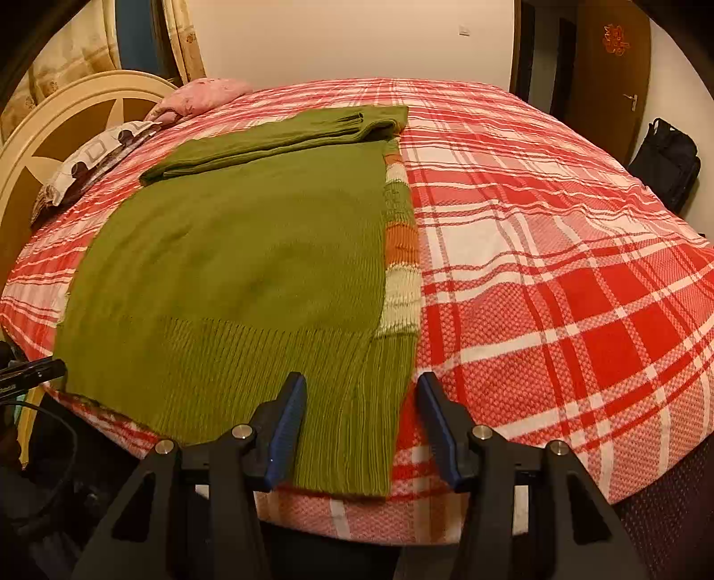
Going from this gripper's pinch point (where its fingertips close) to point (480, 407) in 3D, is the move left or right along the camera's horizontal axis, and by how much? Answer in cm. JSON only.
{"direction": "right", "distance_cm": 5.3}

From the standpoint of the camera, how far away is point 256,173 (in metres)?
0.260

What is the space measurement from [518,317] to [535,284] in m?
0.028

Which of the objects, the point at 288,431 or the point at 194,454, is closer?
the point at 194,454

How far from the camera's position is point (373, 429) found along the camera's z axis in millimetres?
107

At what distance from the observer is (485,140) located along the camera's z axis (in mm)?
322

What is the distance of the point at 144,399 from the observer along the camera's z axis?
0.421 ft

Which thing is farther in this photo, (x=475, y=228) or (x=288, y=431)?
(x=475, y=228)

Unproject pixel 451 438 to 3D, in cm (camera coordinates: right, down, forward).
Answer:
(2.9, 4.1, 7.6)

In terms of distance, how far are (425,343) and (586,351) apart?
3.41 inches

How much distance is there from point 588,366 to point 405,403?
0.094 meters

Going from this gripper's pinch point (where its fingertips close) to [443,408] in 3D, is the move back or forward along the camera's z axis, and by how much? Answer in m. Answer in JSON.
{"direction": "back", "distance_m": 0.039}

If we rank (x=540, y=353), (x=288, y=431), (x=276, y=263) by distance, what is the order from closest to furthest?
(x=288, y=431), (x=540, y=353), (x=276, y=263)

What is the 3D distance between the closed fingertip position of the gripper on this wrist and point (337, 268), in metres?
0.069

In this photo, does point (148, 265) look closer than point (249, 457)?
No

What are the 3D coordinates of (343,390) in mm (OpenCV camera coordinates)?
(-7, 37, 119)

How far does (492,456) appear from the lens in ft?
0.210

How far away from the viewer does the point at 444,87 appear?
71.7 centimetres

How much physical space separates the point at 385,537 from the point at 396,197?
211 mm

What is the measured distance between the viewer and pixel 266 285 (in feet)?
0.521

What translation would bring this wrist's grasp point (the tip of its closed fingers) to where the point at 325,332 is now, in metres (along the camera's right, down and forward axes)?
(-0.018, -0.024, 0.008)

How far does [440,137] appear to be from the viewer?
31.6 centimetres

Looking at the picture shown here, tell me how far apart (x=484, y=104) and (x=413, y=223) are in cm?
68.1

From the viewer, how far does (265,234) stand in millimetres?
186

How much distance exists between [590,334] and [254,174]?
32.6 centimetres

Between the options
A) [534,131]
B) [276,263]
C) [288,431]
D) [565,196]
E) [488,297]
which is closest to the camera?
[288,431]

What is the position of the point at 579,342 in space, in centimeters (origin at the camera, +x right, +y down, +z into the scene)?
(11.2, 1.8, 10.6)
